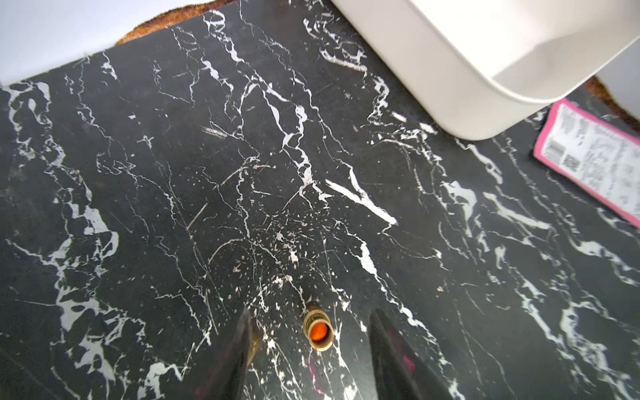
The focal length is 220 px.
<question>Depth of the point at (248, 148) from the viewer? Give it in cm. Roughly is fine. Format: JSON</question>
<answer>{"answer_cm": 23}</answer>
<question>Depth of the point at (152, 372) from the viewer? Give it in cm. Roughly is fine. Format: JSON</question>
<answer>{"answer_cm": 17}</answer>
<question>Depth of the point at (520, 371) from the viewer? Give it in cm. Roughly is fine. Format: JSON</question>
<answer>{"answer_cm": 19}</answer>
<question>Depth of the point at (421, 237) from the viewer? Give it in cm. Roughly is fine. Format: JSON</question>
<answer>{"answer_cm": 22}</answer>
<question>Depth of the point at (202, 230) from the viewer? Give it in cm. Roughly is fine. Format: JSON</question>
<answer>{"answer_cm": 20}</answer>
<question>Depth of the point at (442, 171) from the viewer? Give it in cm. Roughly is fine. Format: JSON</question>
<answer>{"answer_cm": 24}</answer>
